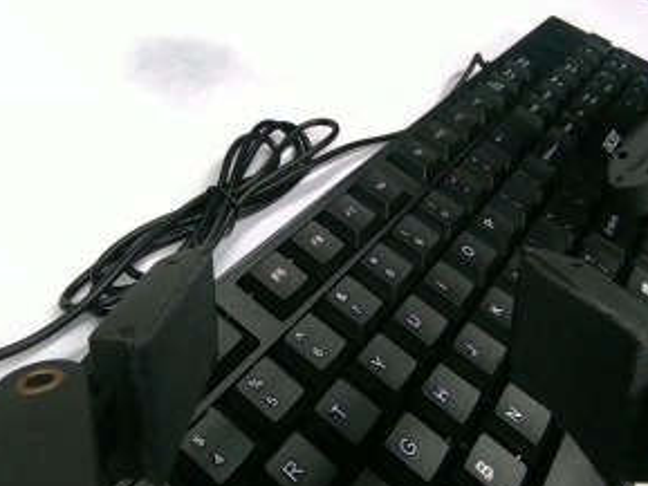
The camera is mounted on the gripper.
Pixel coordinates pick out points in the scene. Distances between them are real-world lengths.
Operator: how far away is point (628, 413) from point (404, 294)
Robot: About 9.2 cm
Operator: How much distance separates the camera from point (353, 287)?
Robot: About 15.0 cm
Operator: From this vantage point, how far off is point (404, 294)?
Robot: About 15.7 cm
